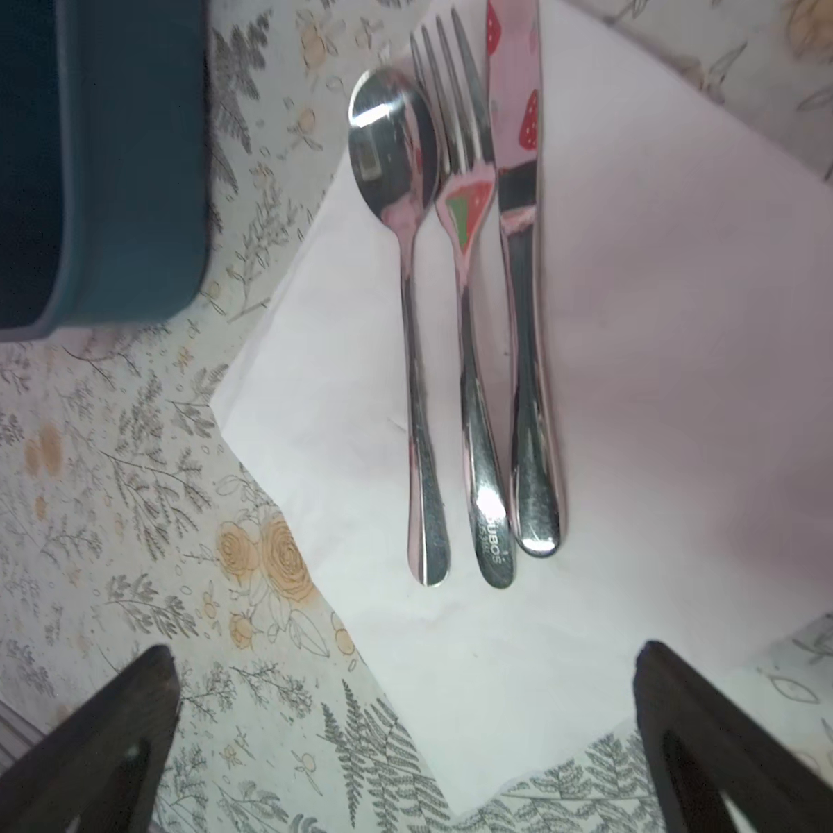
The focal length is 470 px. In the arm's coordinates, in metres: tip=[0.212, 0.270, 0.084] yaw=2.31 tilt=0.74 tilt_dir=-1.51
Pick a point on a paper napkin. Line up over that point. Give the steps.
Paper napkin: pixel (686, 346)
Going straight down, the gripper lands at: (524, 569)
Gap right in the image ≈ 0.044 m
Gap up in the image ≈ 0.064 m
Image right, in the arm's axes = (cos(yaw), sin(yaw)) = (cos(2.31), sin(2.31)) = (-0.674, 0.739)
Image up, in the arm's axes = (-sin(yaw), cos(yaw)) = (-0.739, -0.674)
Move = gap right × image right + gap up × image up = 0.044 × (-0.674, 0.739) + 0.064 × (-0.739, -0.674) = (-0.077, -0.011) m
Target = tip + move = (0.212, 0.270) + (-0.077, -0.011) = (0.135, 0.259) m
Length of the move = √((-0.077)² + (-0.011)²) = 0.078 m
Lined up already (within 0.02 m)? 0.078 ≥ 0.02, so no
